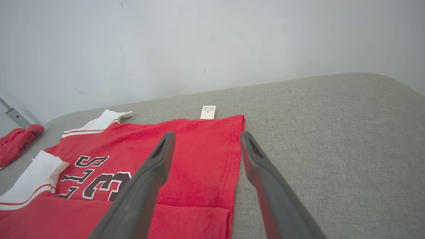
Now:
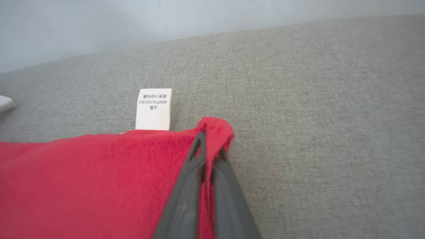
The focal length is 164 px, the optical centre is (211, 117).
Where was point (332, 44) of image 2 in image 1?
[289, 88]
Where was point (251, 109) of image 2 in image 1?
[248, 110]
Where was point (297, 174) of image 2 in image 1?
[263, 127]
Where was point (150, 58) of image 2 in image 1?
[202, 97]
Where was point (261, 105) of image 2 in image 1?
[253, 109]
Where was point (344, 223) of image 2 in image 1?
[279, 138]
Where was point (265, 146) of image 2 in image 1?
[252, 120]
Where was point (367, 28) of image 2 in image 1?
[310, 81]
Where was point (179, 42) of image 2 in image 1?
[216, 91]
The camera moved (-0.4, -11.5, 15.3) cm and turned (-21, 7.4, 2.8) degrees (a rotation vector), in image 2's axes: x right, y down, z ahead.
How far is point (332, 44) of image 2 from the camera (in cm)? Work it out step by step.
Match in image 1: (289, 88)
Lens distortion: small
With the camera's turn undone = (289, 88) rotated by (21, -7.4, -2.8) degrees = (270, 18)
Shift in x = 270 - 332 = -62 px
Pixels from centre = 270 - 211 = 59 px
Depth = (focal length * move right - pixels from centre * move ahead) / shift = (164 * (-0.4) - 59 * 15.3) / (-62) = (-65.6 - 902.7) / (-62) = -968.3 / (-62) = 15.6 cm
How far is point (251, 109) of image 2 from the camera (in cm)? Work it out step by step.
Match in image 1: (248, 110)
Lens distortion: small
With the camera's turn undone = (248, 110) rotated by (21, -7.4, -2.8) degrees = (226, 45)
Shift in y = 45 - 109 = -64 px
Pixels from centre = 45 - 117 = -72 px
Depth = (focal length * move down - pixels from centre * move ahead) / shift = (164 * (-11.5) - (-72) * 15.3) / (-64) = (-1886 - (-1101.6)) / (-64) = -784.4 / (-64) = 12.3 cm
